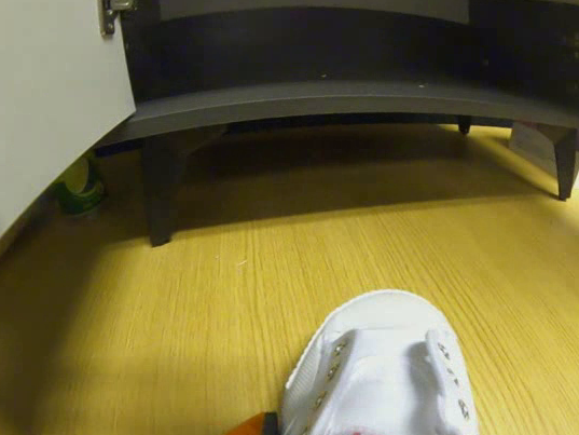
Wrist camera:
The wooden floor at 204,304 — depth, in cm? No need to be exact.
23 centimeters.
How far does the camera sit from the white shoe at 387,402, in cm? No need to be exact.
11 centimeters.
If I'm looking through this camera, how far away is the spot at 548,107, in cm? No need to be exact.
27 centimeters.
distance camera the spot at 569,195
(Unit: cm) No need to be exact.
33 centimeters.
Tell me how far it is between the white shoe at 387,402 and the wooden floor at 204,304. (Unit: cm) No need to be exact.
16 centimeters.
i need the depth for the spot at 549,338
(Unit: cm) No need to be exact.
17 centimeters.
